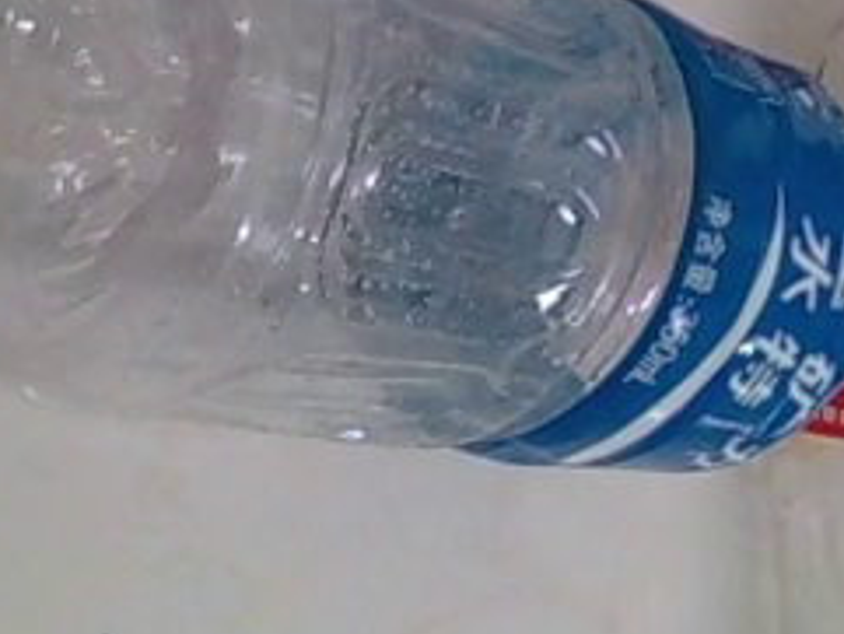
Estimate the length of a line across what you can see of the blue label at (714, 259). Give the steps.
True size ≈ 5.8 cm
Opposite edges: (641, 467), (782, 67)
Size in the image = √((782 - 641)² + (467 - 67)²) = 424 px
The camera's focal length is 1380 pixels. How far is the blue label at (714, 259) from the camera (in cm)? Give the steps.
Distance = focal length · true size / size in the image = 1380 · 5.8 / 424 = 18.9 cm
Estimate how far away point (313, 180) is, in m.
0.135
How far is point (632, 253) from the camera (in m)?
0.163
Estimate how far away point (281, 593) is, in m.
0.203
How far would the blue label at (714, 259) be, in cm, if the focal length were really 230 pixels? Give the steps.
Distance = focal length · true size / size in the image = 230 · 5.8 / 424 = 3.1 cm
